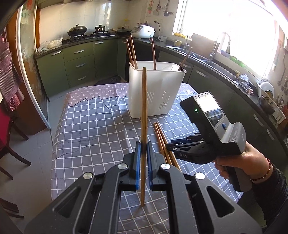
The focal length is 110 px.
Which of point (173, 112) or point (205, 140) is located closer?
point (205, 140)

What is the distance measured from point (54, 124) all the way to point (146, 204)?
1.41 m

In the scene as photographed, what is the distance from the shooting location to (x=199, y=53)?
1.05 meters

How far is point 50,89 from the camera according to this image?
117.9cm

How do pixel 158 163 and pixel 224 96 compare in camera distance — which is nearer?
pixel 158 163

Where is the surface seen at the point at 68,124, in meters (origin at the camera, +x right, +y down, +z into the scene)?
(-0.227, 0.020, 0.282)

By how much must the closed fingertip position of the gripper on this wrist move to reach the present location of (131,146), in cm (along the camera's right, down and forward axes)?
(-2.9, 3.6, 13.7)

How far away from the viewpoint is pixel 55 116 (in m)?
1.13

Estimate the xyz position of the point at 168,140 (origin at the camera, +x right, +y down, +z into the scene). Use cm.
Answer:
(7.0, 6.2, 29.5)

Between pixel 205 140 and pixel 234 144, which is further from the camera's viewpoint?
pixel 205 140

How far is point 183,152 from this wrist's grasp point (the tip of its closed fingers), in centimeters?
8.1

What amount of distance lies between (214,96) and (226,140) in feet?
2.63

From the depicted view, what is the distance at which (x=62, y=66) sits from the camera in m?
1.10

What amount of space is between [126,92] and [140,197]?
0.36 meters

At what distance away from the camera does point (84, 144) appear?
0.817ft

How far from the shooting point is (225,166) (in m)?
0.14

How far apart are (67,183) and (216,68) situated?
139.3cm

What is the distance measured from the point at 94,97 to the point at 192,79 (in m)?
0.81

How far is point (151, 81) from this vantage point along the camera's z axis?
0.25m

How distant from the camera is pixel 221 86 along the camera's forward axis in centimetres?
66.2

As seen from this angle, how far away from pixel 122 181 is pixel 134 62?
0.844 feet

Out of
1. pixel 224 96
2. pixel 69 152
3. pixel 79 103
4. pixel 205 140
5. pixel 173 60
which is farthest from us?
pixel 173 60

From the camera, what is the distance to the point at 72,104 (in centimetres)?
34.0

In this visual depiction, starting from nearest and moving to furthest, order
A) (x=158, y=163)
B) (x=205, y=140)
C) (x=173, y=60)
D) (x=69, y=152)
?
(x=158, y=163) → (x=205, y=140) → (x=69, y=152) → (x=173, y=60)

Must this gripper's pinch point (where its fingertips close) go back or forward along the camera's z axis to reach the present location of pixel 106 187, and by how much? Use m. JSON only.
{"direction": "back", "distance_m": 0.075}

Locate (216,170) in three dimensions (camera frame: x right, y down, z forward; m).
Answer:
(0.209, 0.149, 0.239)

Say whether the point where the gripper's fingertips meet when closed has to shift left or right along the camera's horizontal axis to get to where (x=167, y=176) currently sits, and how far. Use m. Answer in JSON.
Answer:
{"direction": "right", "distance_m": 0.017}
